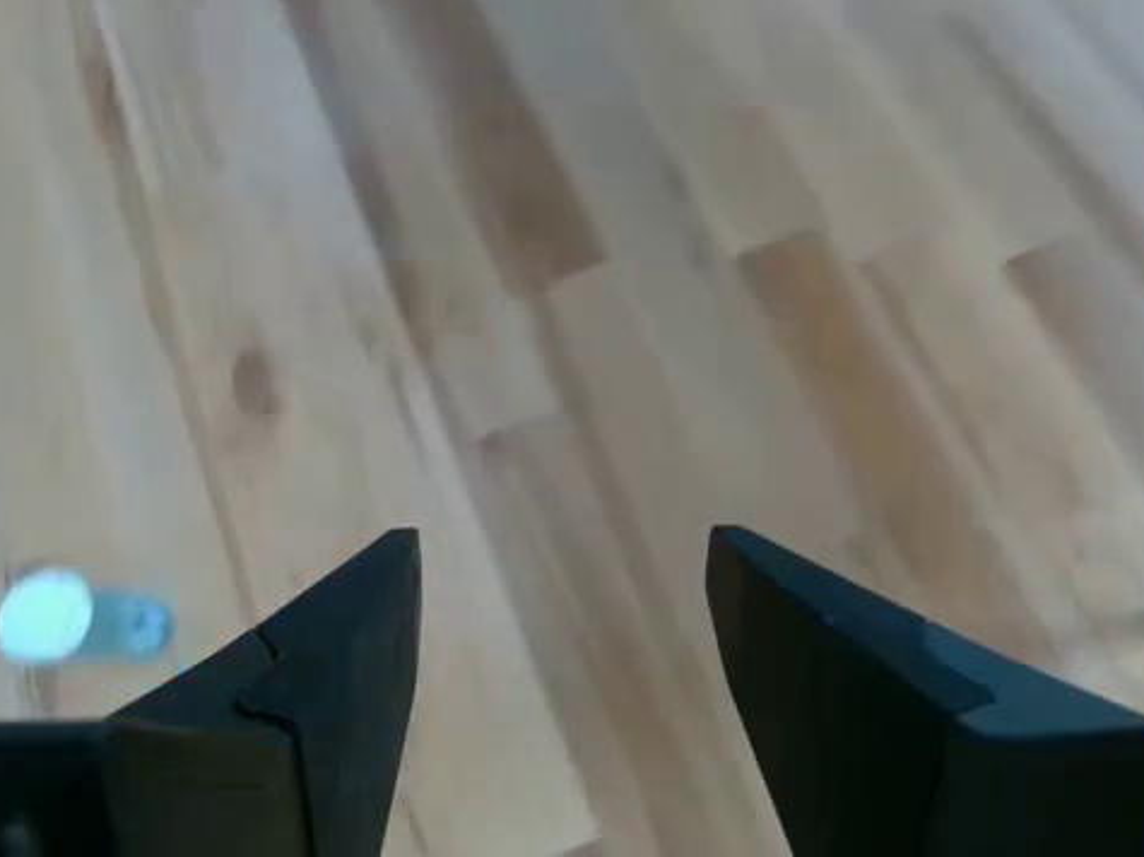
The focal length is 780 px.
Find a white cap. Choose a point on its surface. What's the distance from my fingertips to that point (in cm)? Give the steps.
Where the fingertips would meet: at (577, 557), depth ≈ 10.9 cm
White cap: at (49, 603), depth ≈ 23.5 cm
Forward = object depth − fingertip depth = 23.5 − 10.9 = 12.6 cm
Right of the fingertips ≈ -14.8 cm
Down from the fingertips ≈ 3.6 cm
Total distance = √(forward² + right² + down²) = √(12.6² + (-14.8)² + 3.6²) = 19.8 cm
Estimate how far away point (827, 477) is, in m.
0.28
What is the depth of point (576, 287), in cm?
31.7
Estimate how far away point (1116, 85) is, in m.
0.32
